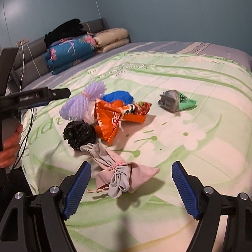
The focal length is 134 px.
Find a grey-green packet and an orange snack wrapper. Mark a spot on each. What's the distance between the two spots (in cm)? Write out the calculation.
Grey-green packet: at (175, 99), depth ≈ 26.7 cm
Orange snack wrapper: at (115, 116), depth ≈ 23.7 cm
Offset across the image ≈ 12.8 cm
Depth offset = 26.7 - 23.7 = 3.0 cm
Straight-line distance = √(offset across the image² + depth offset²) = √(12.8² + 3.0²) = 13.1 cm
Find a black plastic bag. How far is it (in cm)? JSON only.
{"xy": [79, 134], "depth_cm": 23.1}
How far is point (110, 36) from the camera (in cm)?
153.9
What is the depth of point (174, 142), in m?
0.218
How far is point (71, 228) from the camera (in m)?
0.137
